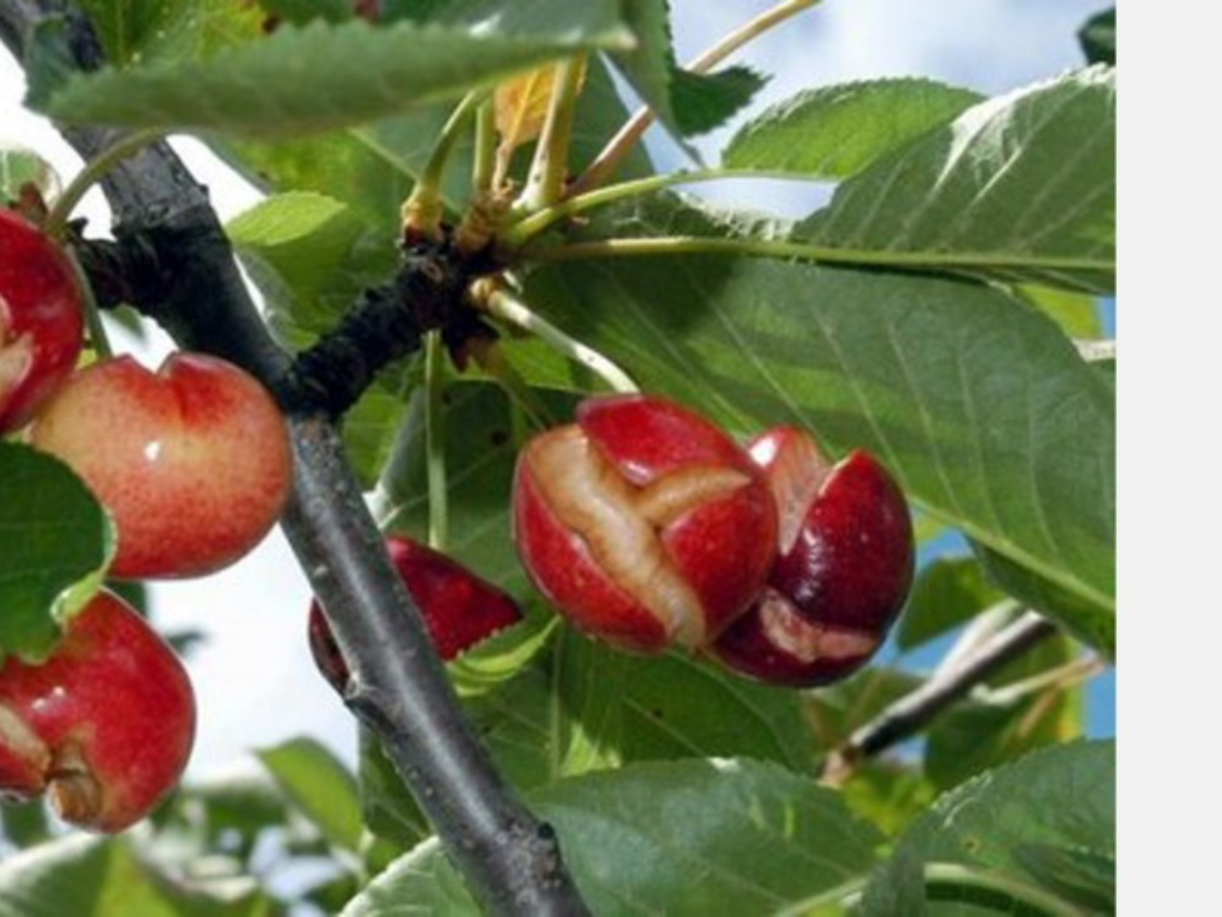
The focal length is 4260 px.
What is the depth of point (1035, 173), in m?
0.386
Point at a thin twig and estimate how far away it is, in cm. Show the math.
Location: (936, 694)
Endpoints: (824, 774), (1047, 619)
Span in pixels = sqrt((1047 - 824)**2 + (774 - 619)**2) = 272 px
Physical span ~ 3.9 cm
Depth = focal length * physical span / span in pixels = 4260 * 3.9 / 272 = 61.1 cm
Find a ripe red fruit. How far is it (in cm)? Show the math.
Location: (643, 524)
Endpoints: (529, 444), (752, 602)
Span in pixels = sqrt((752 - 529)**2 + (602 - 444)**2) = 273 px
Physical span ~ 2.3 cm
Depth = focal length * physical span / span in pixels = 4260 * 2.3 / 273 = 35.9 cm
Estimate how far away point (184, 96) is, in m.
0.290
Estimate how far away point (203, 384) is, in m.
0.344
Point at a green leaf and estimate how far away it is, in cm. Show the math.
Location: (881, 394)
Endpoints: (536, 273), (1112, 493)
Span in pixels = sqrt((1112 - 536)**2 + (493 - 273)**2) = 617 px
Physical span ~ 5.8 cm
Depth = focal length * physical span / span in pixels = 4260 * 5.8 / 617 = 40.0 cm
